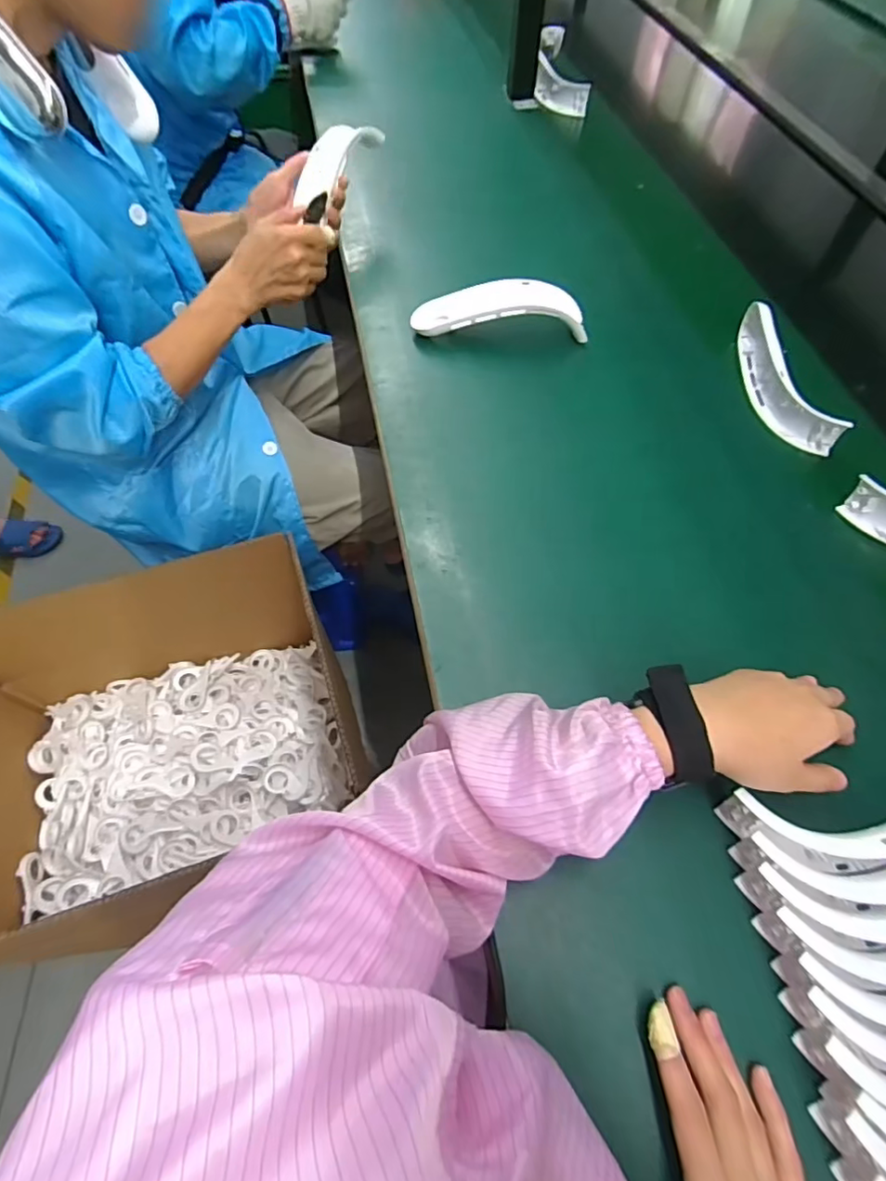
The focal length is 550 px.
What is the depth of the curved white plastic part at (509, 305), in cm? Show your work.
Edge pixels: (412, 313), (583, 319)
Actual size ≈ 20.2 cm
Apparent size = √((583 - 412)² + (319 - 313)²) = 171 px
Distance = focal length × actual size / apparent size = 550 × 20.2 / 171 = 65.0 cm
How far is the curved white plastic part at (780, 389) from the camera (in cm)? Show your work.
Edge pixels: (739, 324), (830, 452)
Actual size ≈ 17.6 cm
Apparent size = √((830 - 739)² + (452 - 324)²) = 157 px
Distance = focal length × actual size / apparent size = 550 × 17.6 / 157 = 61.7 cm
